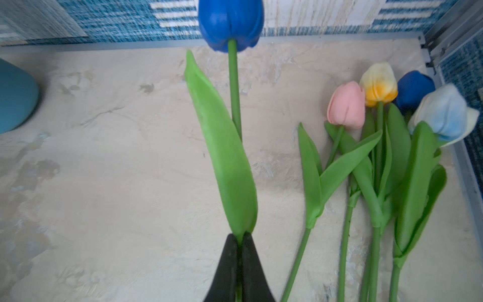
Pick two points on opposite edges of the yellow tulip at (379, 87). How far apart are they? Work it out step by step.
Real size ≈ 4.3 cm
Edge pixels: (372, 64), (384, 102)
Size in the image = √((384 − 372)² + (102 − 64)²) = 40 px
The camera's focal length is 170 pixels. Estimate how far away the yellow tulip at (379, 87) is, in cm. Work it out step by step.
Distance from the camera = focal length × real size / size in the image = 170 × 4.3 / 40 = 18.3 cm
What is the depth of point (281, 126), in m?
0.211
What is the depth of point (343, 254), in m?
0.166
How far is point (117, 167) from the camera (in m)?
0.217
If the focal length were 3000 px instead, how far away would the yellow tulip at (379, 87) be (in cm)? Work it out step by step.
Distance from the camera = focal length × real size / size in the image = 3000 × 4.3 / 40 = 322.5 cm
